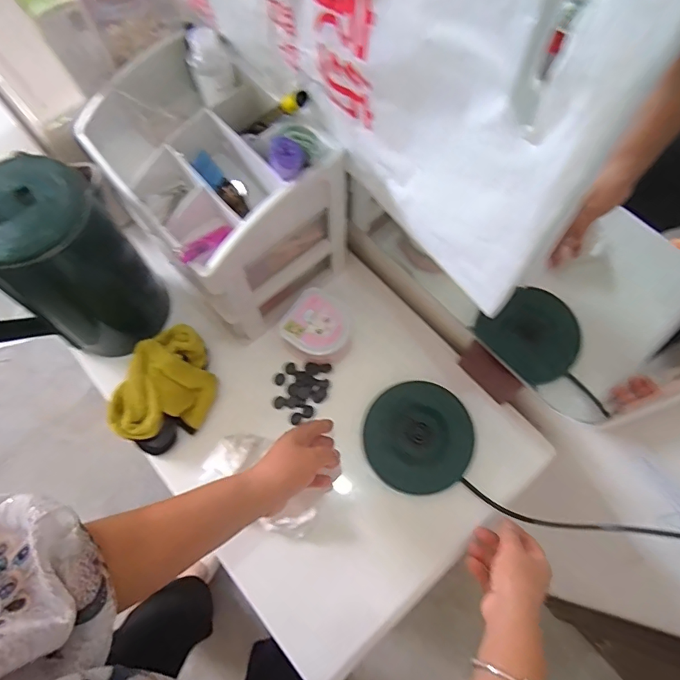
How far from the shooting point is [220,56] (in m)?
0.508

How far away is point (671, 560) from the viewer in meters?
0.587

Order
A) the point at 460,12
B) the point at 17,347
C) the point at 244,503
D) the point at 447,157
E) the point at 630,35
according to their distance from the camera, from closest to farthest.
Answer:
the point at 630,35, the point at 460,12, the point at 447,157, the point at 244,503, the point at 17,347

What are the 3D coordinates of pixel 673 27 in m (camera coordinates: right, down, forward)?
(0.143, -0.134, 0.200)

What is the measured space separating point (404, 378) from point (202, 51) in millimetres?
448

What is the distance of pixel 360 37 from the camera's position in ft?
1.114

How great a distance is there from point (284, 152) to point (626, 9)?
0.967ft

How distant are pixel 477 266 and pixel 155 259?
1.788ft

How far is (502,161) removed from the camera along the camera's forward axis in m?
0.310

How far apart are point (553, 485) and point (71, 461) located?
4.213 ft

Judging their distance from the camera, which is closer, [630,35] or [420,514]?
[630,35]

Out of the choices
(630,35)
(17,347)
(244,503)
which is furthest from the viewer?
(17,347)

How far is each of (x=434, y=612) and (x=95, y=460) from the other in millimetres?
1000

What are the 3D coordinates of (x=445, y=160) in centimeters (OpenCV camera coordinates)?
(8.3, -14.1, 36.5)

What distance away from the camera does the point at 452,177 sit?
371 mm

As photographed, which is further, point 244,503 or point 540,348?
point 540,348

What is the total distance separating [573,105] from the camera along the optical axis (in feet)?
0.806

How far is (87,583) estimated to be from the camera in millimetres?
334

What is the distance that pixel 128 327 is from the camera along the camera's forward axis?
0.671 m

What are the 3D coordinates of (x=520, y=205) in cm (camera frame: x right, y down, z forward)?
(12.3, -9.2, 31.7)

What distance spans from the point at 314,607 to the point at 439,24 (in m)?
0.571

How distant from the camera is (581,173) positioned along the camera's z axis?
0.900ft

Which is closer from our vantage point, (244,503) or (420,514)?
(244,503)
